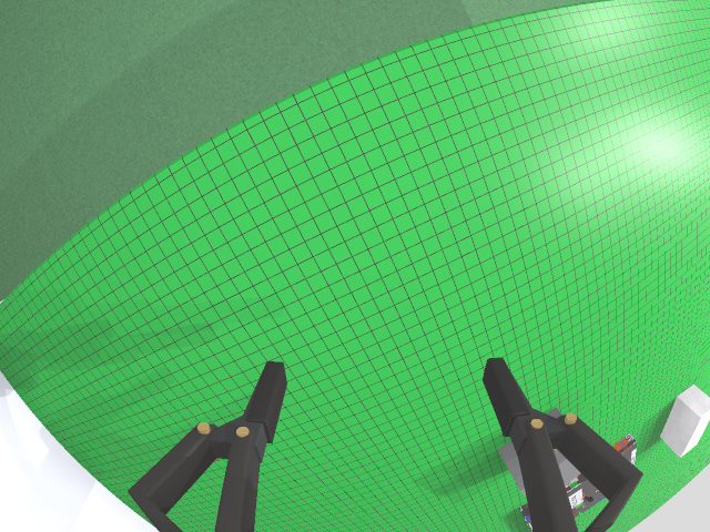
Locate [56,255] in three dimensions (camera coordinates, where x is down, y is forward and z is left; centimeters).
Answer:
(-0.8, 19.5, 21.9)

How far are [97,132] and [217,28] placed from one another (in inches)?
21.03

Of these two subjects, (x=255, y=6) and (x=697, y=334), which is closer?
(x=697, y=334)

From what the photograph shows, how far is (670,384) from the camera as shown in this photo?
0.321 m

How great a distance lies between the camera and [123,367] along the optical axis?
0.754ft

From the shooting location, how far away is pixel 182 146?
0.985 m

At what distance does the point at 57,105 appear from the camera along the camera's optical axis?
33.85 inches

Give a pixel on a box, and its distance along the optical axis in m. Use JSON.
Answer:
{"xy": [687, 420], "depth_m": 0.309}

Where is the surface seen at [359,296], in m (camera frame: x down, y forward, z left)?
(0.020, 0.228, -0.003)

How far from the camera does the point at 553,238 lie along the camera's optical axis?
229mm

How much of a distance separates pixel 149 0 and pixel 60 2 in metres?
0.427

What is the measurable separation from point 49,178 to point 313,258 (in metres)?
1.357

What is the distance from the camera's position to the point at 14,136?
2.815ft

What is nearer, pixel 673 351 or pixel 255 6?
pixel 673 351

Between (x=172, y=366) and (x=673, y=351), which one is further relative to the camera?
(x=673, y=351)

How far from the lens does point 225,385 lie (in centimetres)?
24.2

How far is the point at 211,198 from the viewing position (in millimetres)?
198

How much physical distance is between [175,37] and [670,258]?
1.284 meters
